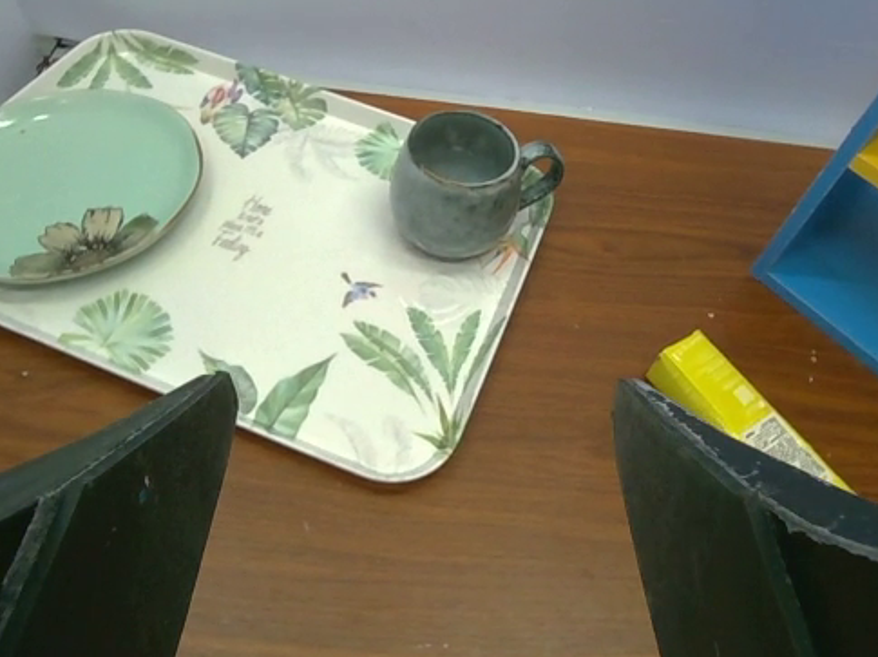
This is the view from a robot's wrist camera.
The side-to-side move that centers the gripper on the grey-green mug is 0.009 m right.
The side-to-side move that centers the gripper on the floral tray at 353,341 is 0.064 m left.
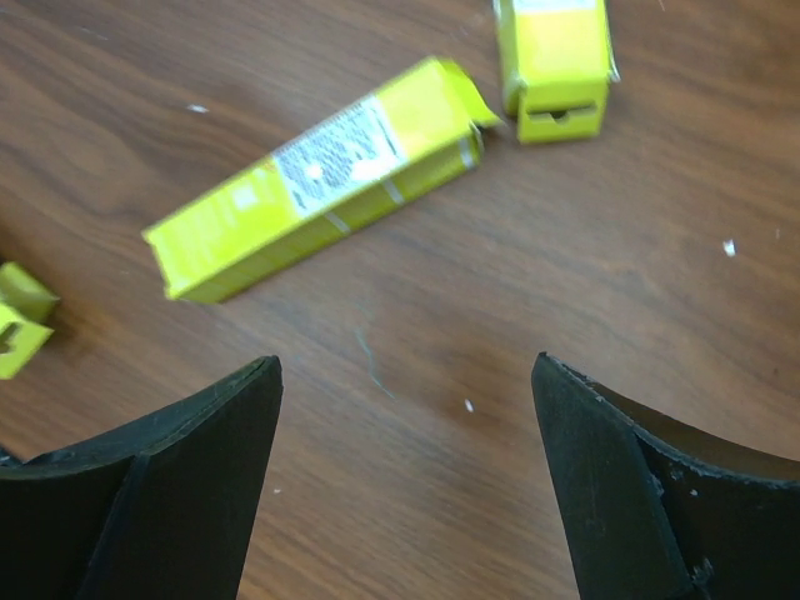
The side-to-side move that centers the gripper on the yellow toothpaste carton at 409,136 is 0.001 m right.
